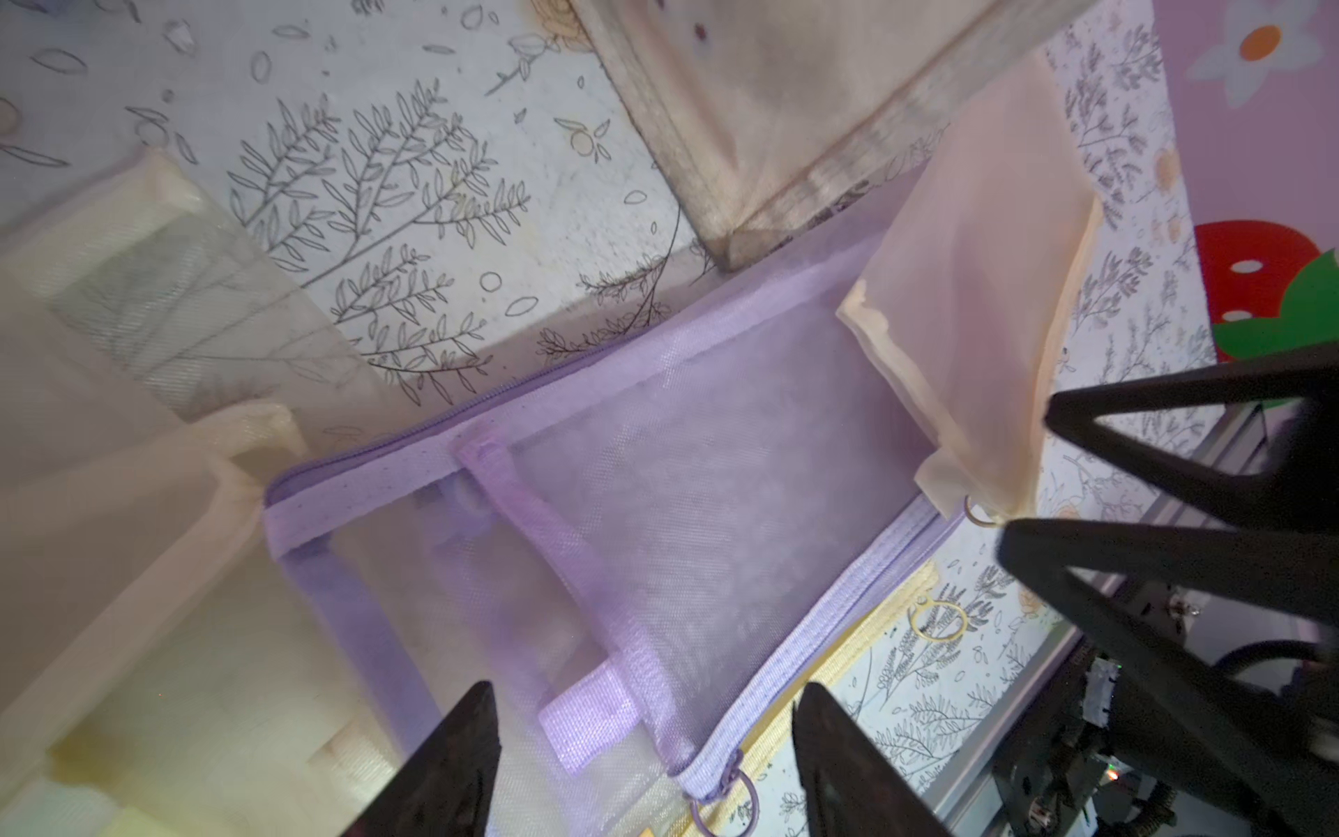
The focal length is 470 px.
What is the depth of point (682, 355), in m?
0.160
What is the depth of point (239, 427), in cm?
12.1
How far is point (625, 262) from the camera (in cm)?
16.2
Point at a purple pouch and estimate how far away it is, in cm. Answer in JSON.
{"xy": [630, 536], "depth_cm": 16.1}
